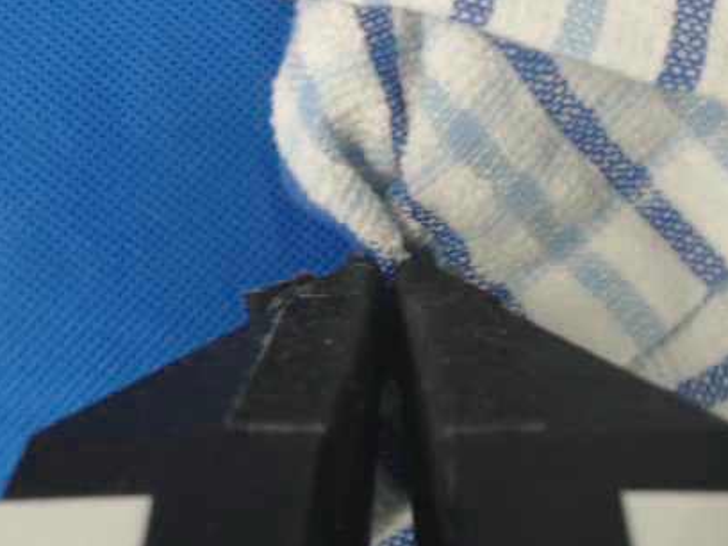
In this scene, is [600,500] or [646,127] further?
[646,127]

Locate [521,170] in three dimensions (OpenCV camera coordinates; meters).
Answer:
(0.022, -0.014, 0.157)

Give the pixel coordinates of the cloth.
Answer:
[591, 65]

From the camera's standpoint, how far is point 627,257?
0.16 metres

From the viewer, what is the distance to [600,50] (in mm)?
151

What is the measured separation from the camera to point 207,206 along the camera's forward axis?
0.16 metres

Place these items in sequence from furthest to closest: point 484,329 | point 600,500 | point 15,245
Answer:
point 15,245, point 484,329, point 600,500

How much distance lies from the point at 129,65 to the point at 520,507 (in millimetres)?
99

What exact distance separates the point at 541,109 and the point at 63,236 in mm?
68

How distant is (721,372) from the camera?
6.46 inches

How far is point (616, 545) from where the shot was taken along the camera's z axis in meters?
0.07

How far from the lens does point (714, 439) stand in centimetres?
8.2

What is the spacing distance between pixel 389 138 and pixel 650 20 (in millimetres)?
38

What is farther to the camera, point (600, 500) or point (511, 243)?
point (511, 243)

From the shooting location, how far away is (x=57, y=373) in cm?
16.5

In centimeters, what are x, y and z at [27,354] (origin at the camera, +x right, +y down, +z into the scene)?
(-4.7, 1.1, 16.4)

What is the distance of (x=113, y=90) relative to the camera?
15.6cm
